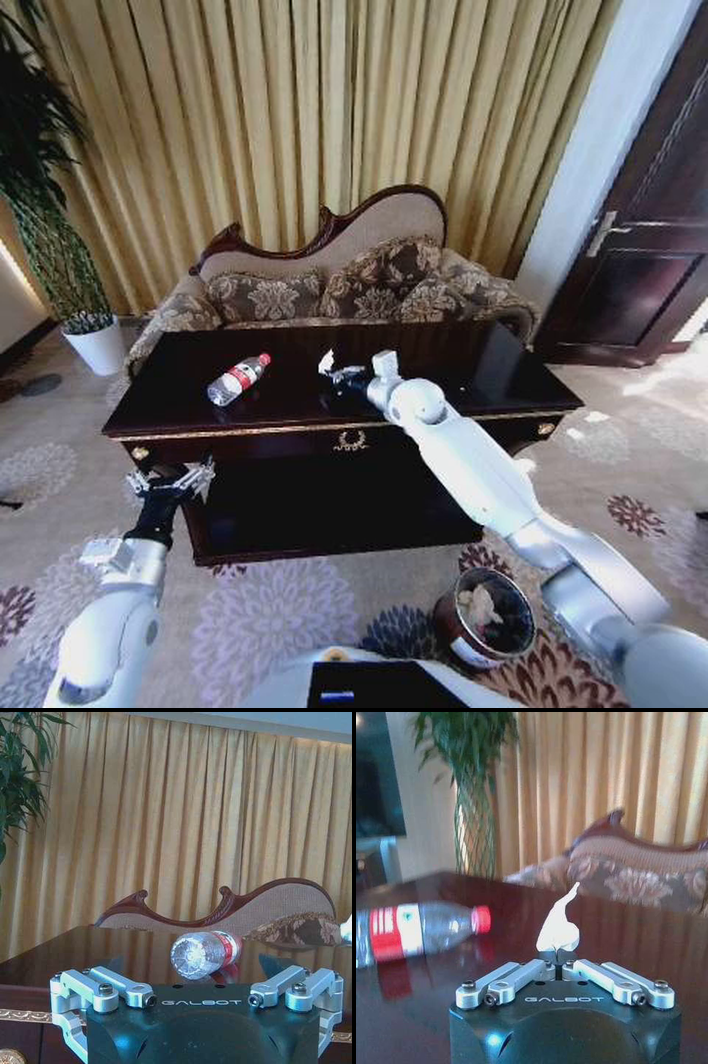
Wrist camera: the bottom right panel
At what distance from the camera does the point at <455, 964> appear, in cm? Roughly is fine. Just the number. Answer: 36
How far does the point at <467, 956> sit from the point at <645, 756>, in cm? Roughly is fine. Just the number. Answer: 205
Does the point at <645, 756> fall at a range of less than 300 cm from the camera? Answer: yes
